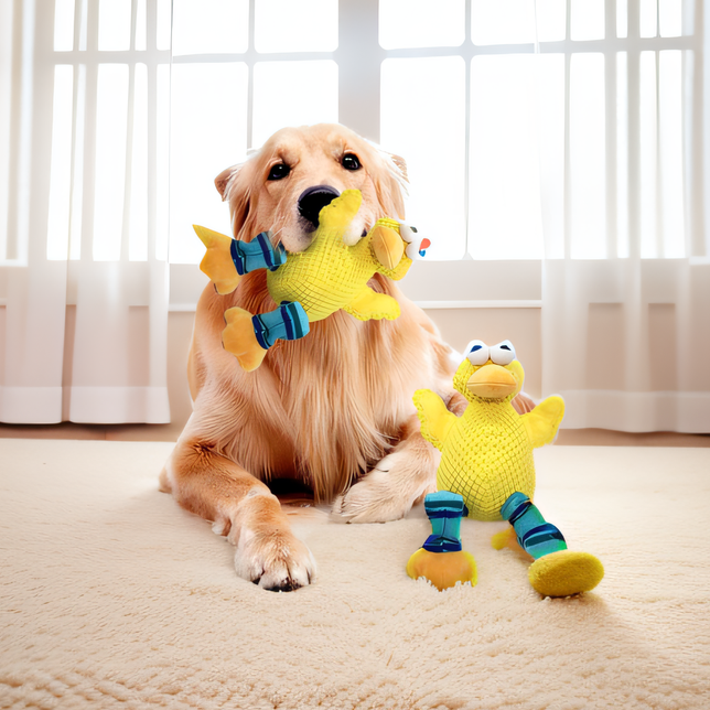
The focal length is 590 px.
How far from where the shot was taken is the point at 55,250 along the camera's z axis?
237 centimetres

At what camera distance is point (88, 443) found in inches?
75.8

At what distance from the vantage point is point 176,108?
8.06 ft

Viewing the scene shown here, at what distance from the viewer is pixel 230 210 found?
42.2 inches

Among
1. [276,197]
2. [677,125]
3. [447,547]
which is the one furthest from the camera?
[677,125]

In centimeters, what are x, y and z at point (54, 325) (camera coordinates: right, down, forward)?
(-116, -11, 231)

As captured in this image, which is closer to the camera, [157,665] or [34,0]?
[157,665]

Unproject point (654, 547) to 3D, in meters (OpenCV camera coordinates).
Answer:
(0.42, 0.27, 0.82)

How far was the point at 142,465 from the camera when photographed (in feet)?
5.02

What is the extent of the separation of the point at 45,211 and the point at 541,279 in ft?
6.46

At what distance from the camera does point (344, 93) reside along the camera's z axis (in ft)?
7.90

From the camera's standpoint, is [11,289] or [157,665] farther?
[11,289]

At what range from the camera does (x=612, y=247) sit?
2.18 m

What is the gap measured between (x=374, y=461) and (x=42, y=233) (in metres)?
1.94

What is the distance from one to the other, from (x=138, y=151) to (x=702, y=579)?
7.63 feet

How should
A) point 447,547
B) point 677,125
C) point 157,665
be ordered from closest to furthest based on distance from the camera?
point 157,665, point 447,547, point 677,125

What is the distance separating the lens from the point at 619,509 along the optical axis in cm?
105

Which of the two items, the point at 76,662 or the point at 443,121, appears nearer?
the point at 76,662

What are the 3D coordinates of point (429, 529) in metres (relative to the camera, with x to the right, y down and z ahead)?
(0.11, 0.26, 0.87)

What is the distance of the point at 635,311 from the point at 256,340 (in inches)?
69.2

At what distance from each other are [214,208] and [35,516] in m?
1.73

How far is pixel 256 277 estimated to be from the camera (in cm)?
98

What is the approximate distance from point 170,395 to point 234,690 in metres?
2.01
